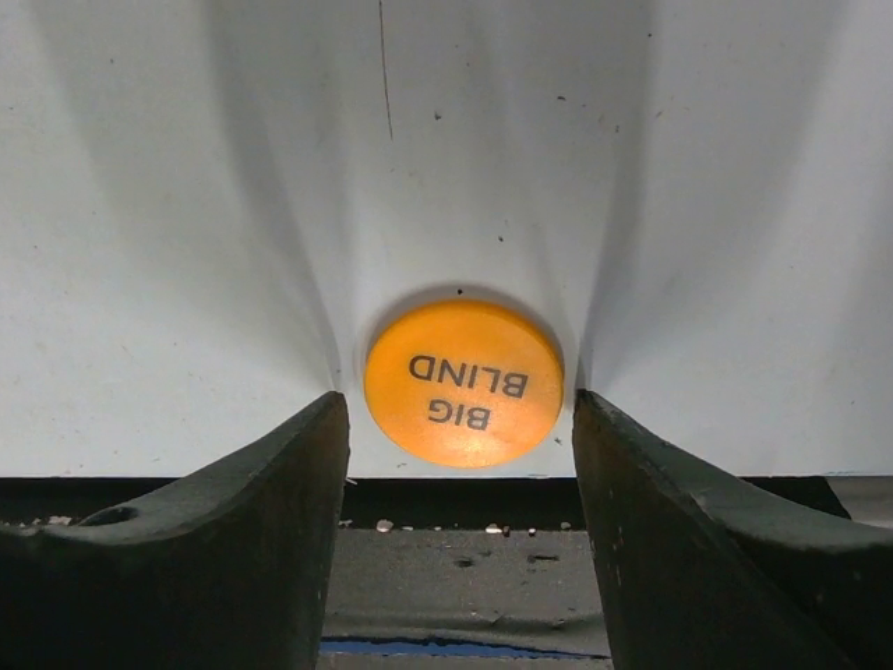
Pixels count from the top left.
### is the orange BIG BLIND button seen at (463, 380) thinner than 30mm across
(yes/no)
no

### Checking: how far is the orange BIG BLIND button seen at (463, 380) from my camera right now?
13.8cm

